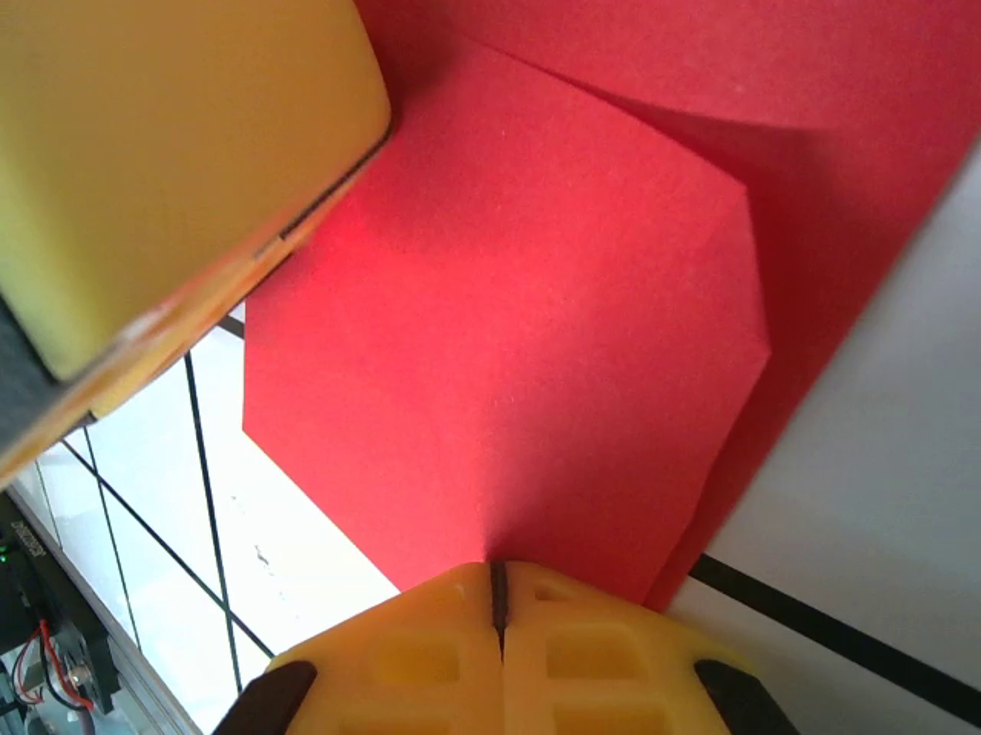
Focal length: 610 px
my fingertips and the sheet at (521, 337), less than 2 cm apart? no
